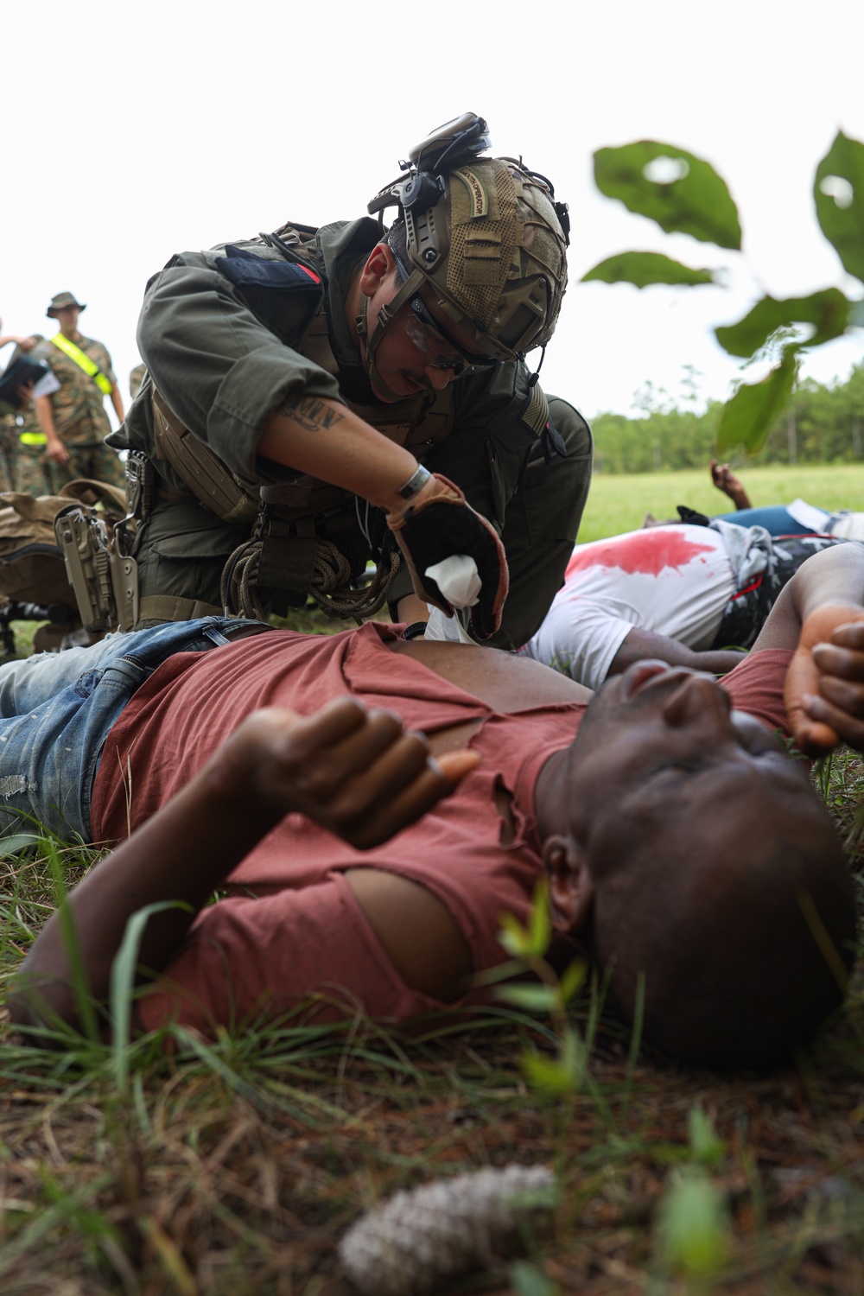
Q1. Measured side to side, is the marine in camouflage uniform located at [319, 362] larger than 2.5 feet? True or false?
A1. false

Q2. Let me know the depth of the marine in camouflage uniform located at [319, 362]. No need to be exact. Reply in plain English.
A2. Close to 6 feet.

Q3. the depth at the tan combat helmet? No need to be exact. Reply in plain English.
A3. Somewhere near 5 feet.

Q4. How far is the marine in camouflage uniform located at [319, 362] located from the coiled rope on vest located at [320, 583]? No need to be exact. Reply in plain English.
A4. ~1 foot

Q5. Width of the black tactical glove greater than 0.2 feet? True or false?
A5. true

